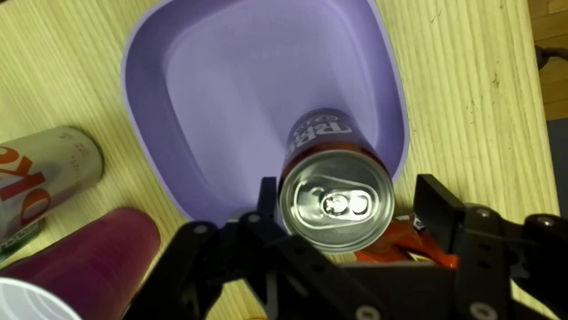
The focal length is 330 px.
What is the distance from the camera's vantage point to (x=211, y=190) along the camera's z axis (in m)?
0.269

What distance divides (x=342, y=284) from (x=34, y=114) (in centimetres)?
29.9

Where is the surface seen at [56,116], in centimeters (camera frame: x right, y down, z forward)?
(-18.9, -3.6, 26.8)

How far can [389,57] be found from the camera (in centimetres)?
20.7

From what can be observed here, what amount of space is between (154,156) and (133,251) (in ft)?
0.244

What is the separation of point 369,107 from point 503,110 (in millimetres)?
98

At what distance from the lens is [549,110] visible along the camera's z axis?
0.994 metres

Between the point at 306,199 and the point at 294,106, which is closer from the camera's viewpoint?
the point at 306,199

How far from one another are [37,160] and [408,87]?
0.860 feet

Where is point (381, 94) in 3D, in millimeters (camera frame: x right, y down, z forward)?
(70, -48, 238)

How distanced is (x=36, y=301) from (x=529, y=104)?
1.216 feet

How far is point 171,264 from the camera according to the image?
96 millimetres

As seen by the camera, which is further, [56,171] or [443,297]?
[56,171]

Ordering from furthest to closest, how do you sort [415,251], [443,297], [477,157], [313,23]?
[477,157], [313,23], [415,251], [443,297]

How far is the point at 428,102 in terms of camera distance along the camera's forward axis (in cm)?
24.4

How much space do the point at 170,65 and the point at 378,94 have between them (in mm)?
159

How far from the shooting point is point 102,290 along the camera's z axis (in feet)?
0.652

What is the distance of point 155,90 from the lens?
0.814 feet

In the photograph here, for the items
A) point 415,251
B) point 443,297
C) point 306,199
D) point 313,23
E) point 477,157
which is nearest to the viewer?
point 443,297

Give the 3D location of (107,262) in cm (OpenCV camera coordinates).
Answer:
(-11.8, 6.8, 21.6)

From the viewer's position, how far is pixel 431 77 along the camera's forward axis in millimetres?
238

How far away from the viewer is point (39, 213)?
0.703ft
